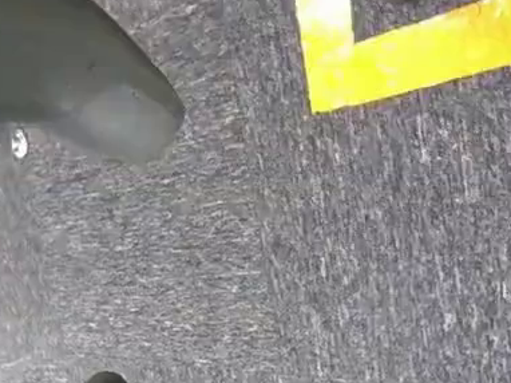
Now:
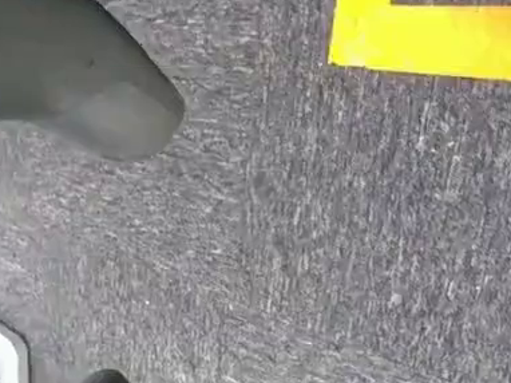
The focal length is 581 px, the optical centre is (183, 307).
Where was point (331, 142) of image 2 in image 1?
[336, 184]
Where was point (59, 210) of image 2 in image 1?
[91, 336]
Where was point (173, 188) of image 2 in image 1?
[195, 279]
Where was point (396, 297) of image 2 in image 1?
[450, 318]
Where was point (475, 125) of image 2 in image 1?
[473, 120]
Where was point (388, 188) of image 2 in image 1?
[406, 209]
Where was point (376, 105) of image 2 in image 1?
[369, 135]
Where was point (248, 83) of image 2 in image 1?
[242, 157]
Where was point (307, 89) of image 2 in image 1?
[298, 143]
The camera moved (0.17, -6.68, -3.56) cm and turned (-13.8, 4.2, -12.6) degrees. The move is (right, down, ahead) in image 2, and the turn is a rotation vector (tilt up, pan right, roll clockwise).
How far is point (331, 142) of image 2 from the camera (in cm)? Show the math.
In image 1: (336, 184)
Lens distortion: small
Corrected for the turn = (336, 184) rotated by (13.8, -4.2, 12.6) degrees = (342, 67)
Disparity in y = 67 - 142 = -75 px
Pixels from centre = 67 - 307 = -240 px
Depth = (focal length * move down - pixels from centre * move ahead) / disparity = (581 * (-6.68) - (-240) * (-3.56)) / (-75) = (-3881.08 - 854.4) / (-75) = -4735.48 / (-75) = 63.1 cm
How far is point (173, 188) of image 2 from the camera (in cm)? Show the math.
In image 1: (195, 279)
Lens distortion: small
Corrected for the turn = (195, 279) rotated by (13.8, -4.2, 12.6) degrees = (174, 134)
Disparity in y = 134 - 188 = -54 px
Pixels from centre = 134 - 307 = -173 px
Depth = (focal length * move down - pixels from centre * move ahead) / disparity = (581 * (-6.68) - (-173) * (-3.56)) / (-54) = (-3881.08 - 615.88) / (-54) = -4496.96 / (-54) = 83.3 cm
